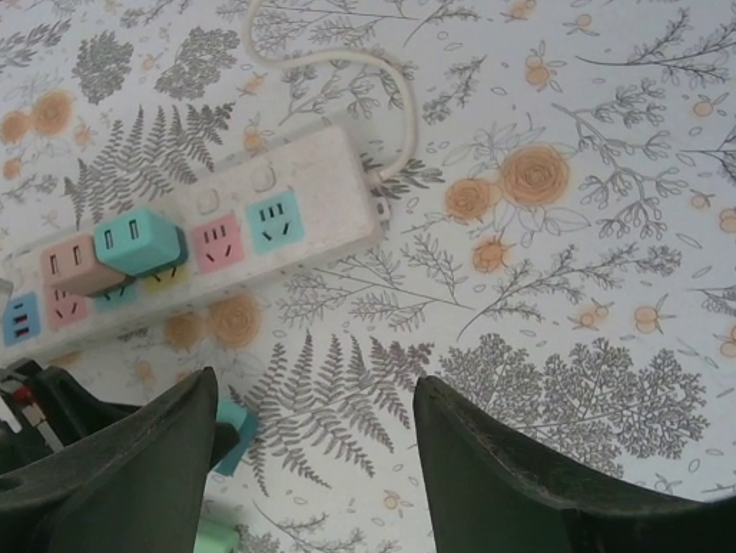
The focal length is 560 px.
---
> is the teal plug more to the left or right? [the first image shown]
Left
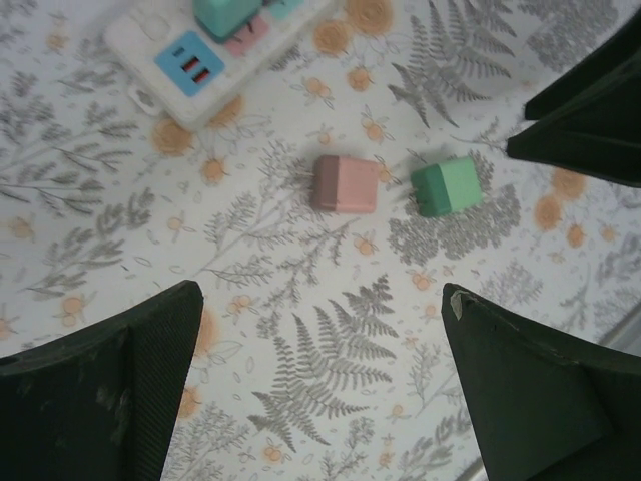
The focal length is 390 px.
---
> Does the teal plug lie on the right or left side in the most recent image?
Right
